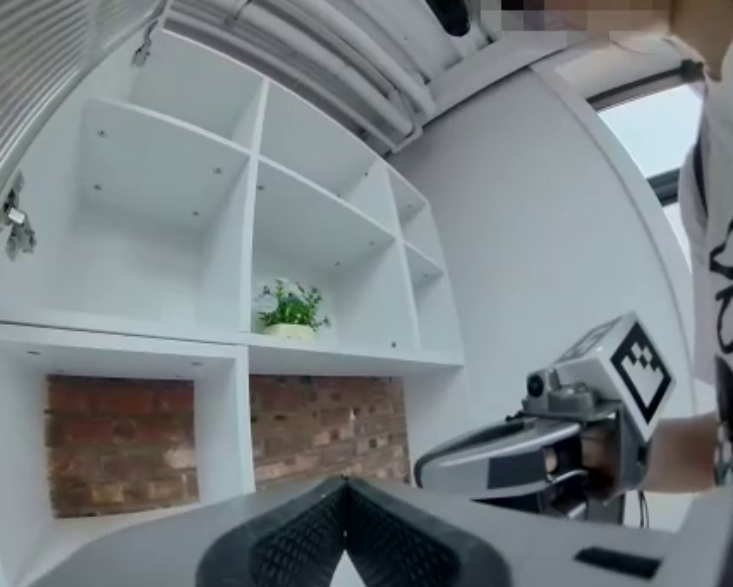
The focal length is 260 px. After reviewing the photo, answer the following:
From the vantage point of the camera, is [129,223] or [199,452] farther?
[129,223]

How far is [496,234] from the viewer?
1.160 metres

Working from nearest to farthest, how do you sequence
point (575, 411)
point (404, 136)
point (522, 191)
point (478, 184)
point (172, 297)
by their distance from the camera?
1. point (575, 411)
2. point (172, 297)
3. point (522, 191)
4. point (478, 184)
5. point (404, 136)

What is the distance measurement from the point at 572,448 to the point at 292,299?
51.3 centimetres

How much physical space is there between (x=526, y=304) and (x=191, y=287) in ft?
3.761

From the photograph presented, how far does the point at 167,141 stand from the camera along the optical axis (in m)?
0.327

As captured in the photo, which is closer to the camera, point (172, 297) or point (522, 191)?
point (172, 297)

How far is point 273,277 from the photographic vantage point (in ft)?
2.093

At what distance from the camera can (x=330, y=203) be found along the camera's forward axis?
0.546 meters

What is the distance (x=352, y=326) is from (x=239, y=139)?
53.3 centimetres

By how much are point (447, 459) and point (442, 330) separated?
2.457 feet

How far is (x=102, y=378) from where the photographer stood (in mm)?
323

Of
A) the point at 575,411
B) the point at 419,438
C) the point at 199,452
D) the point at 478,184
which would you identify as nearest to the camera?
the point at 575,411

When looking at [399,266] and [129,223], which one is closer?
[129,223]

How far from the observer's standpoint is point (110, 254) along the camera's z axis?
1.194 ft

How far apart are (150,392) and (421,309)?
82.8 cm

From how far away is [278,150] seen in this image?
0.724m

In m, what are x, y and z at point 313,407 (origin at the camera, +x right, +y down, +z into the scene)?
(-0.147, 0.317, 0.663)

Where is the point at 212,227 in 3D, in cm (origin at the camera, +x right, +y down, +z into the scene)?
(-30.2, -14.3, 47.1)

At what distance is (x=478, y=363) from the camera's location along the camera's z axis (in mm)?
1066

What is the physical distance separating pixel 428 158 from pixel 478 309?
38.97 inches

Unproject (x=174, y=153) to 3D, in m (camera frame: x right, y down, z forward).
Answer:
(-0.304, -0.246, 0.351)

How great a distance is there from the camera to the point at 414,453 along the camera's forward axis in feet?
2.639
